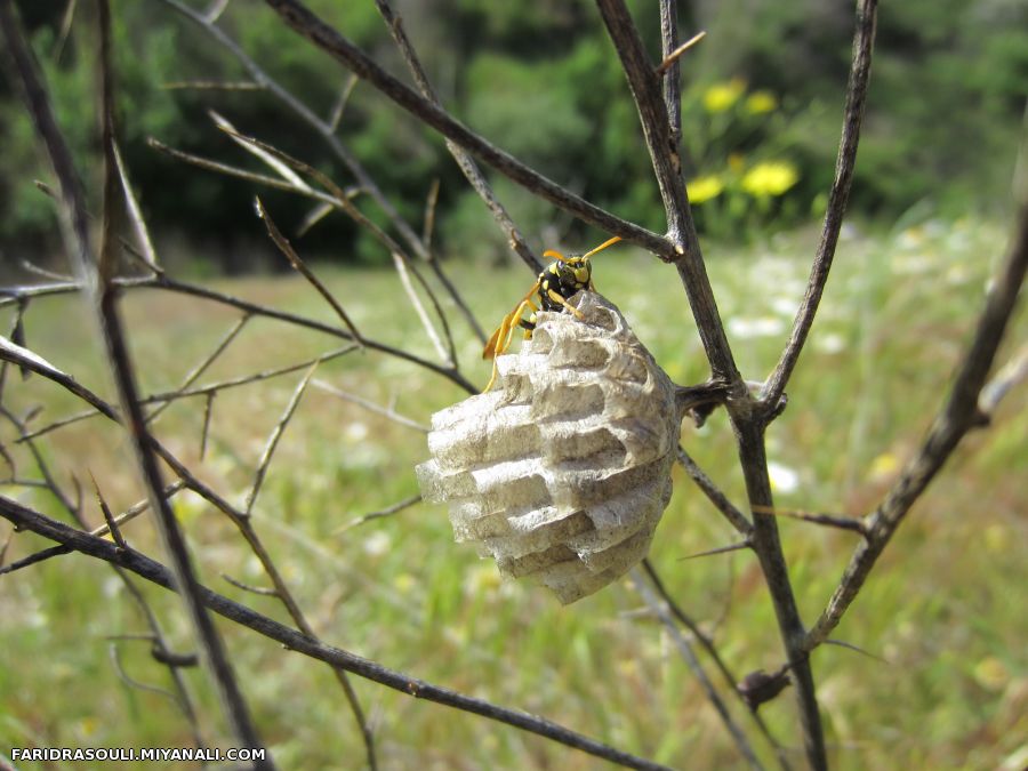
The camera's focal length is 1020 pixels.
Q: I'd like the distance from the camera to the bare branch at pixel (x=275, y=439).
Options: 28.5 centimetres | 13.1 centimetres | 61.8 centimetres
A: 13.1 centimetres
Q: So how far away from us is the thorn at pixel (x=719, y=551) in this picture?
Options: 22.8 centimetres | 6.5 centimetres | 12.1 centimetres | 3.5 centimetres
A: 12.1 centimetres
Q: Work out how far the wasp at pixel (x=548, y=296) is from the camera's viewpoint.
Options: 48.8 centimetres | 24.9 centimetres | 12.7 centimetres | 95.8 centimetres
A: 12.7 centimetres
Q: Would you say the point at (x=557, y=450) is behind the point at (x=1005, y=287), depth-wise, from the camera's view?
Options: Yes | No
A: Yes
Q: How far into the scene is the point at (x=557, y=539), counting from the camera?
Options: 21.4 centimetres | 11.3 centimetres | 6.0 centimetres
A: 11.3 centimetres
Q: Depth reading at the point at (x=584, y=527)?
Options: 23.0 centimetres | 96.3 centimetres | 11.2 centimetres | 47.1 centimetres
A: 11.2 centimetres
